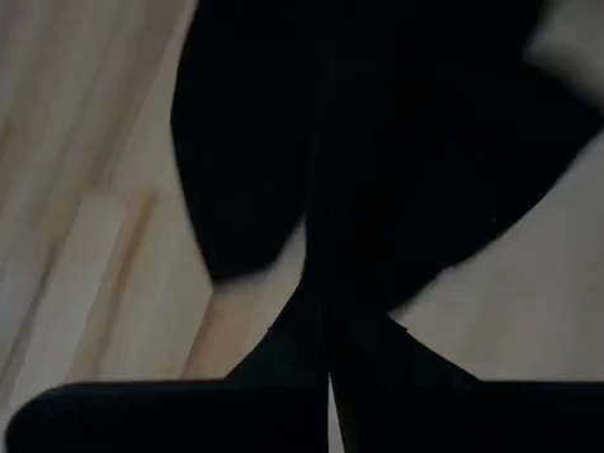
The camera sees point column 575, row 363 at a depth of 283 mm.
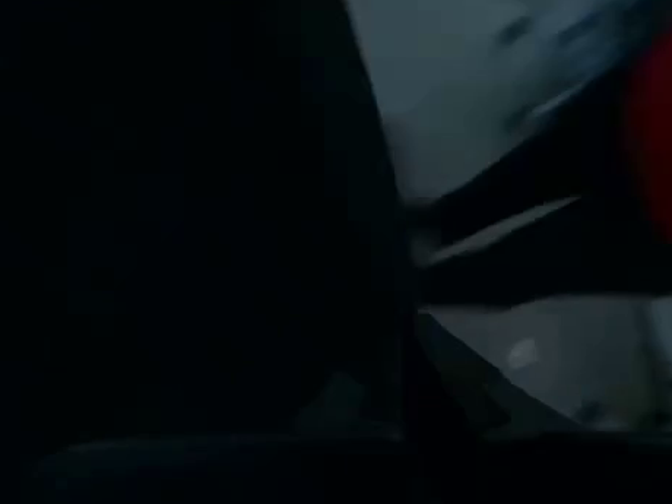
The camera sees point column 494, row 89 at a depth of 1550 mm.
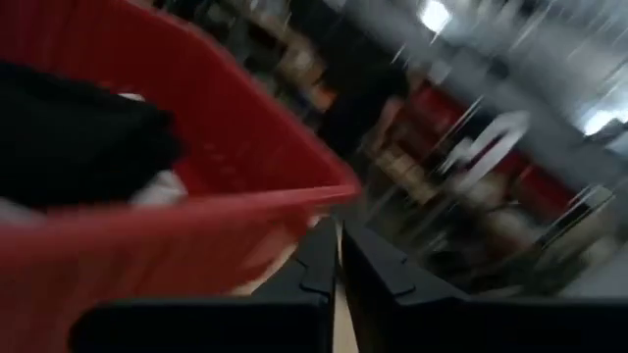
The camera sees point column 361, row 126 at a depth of 2223 mm.
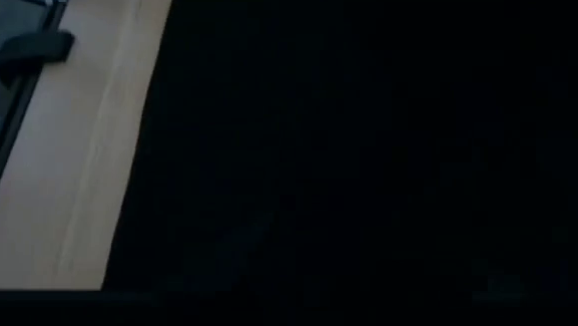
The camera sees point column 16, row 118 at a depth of 217 mm.
